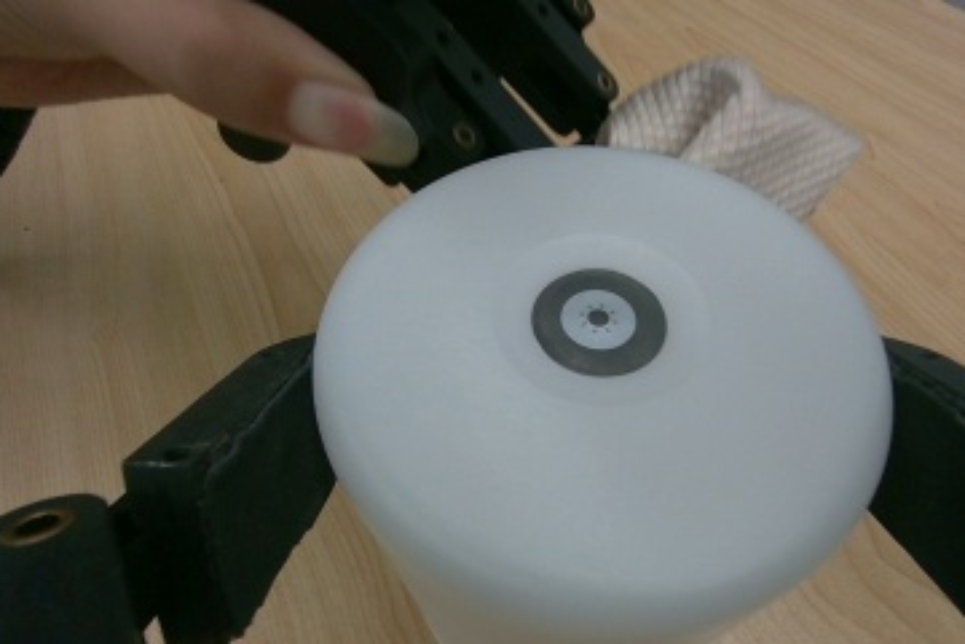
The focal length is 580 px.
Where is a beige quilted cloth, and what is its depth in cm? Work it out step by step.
Position in the image: (706, 116)
Edge pixels: (641, 91), (844, 168)
Apparent size = sqrt((844 - 641)^2 + (168 - 91)^2) = 217 px
Actual size ≈ 5.1 cm
Depth = focal length * actual size / apparent size = 580 * 5.1 / 217 = 13.6 cm
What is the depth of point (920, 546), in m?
0.076
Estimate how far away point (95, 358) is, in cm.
22.4
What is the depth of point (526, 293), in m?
0.074
